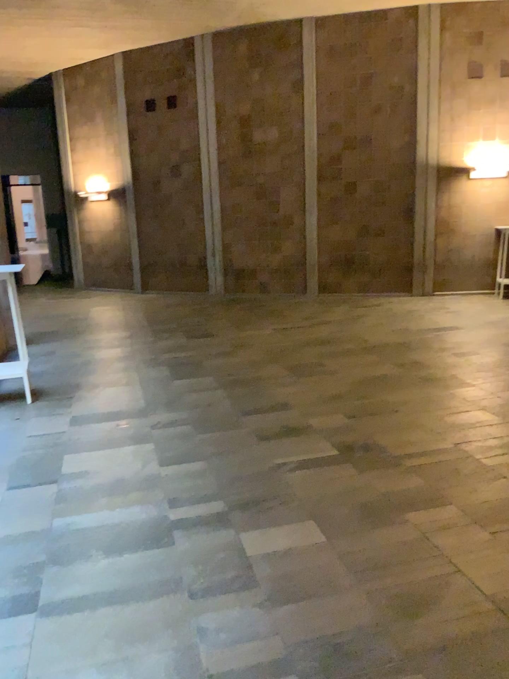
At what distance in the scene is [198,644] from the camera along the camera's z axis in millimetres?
2053

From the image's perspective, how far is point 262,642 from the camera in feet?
6.74

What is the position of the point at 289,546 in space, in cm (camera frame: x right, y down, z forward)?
(17, 100, 262)

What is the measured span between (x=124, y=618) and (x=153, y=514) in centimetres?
77

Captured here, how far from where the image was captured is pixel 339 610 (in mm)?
2199

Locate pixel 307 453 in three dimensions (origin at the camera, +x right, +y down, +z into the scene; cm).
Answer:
(35, 78, 362)

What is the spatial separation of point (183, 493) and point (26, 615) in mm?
1075

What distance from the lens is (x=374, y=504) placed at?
2967 mm

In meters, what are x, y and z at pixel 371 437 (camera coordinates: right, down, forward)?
(0.80, 0.72, 3.82)

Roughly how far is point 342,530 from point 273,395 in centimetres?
204

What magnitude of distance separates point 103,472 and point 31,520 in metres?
0.58

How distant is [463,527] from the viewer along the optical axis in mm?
2711

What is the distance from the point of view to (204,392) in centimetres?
482

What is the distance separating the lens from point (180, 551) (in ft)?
8.58

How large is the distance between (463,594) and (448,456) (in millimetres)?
1320

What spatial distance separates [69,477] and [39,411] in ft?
4.28

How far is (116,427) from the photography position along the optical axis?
416 cm

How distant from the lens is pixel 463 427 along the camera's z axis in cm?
391
